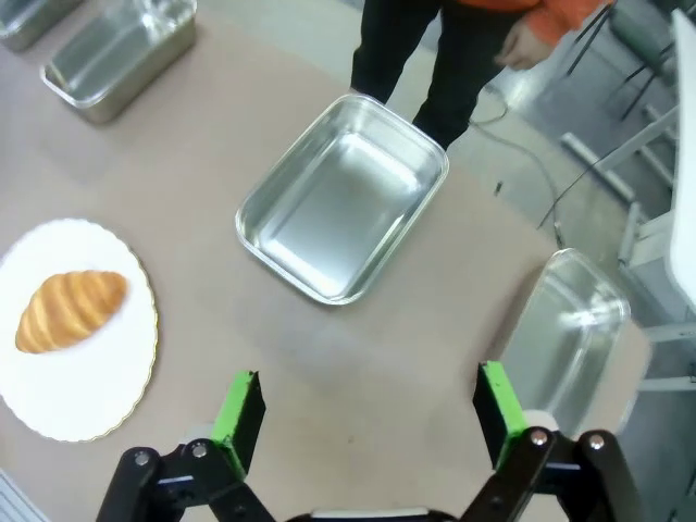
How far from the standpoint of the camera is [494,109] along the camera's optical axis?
5.149 ft

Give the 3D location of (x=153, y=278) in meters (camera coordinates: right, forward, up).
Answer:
(-0.187, 0.346, -0.009)

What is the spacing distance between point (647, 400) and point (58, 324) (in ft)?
6.82

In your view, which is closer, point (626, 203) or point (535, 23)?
point (535, 23)

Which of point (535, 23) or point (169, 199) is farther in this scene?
point (535, 23)

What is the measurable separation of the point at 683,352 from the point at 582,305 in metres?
1.91

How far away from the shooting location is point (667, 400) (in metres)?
1.41

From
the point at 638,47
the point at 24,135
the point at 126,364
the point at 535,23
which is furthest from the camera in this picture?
the point at 638,47

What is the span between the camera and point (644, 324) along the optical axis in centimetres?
148.4

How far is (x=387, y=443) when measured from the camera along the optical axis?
0.35 metres

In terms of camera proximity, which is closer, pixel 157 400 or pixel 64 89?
pixel 157 400

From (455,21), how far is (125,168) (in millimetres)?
654

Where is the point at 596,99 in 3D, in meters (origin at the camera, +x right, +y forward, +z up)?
(1.367, 1.713, 0.938)

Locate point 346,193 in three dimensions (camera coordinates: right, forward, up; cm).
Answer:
(-0.2, 39.3, 7.8)

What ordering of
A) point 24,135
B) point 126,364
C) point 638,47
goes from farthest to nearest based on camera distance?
point 638,47
point 24,135
point 126,364

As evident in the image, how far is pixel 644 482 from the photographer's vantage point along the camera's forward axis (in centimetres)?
129.4

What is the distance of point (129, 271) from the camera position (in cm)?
33.1

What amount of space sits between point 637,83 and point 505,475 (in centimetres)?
286.8

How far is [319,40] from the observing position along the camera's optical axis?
61.48 inches

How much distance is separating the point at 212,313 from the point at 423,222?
0.751ft

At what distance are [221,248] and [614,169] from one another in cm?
200.3

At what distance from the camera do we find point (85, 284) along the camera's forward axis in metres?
0.30

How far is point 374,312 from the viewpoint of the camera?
372mm
